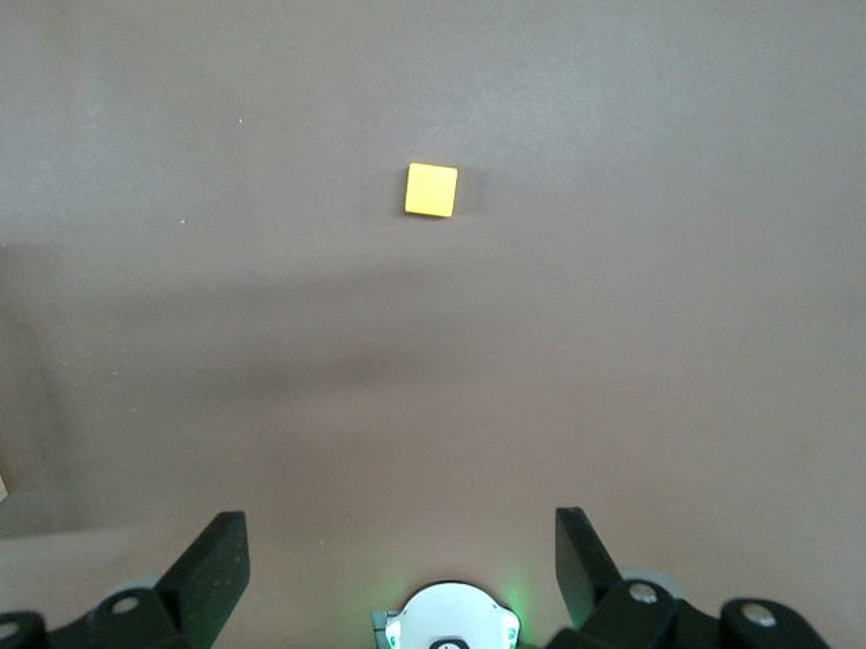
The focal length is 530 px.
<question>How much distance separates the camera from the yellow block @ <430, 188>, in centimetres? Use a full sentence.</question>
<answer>Relative to the camera, the yellow block @ <430, 188> sits at a depth of 55.9 cm.</answer>
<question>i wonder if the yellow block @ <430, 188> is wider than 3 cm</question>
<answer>Yes</answer>
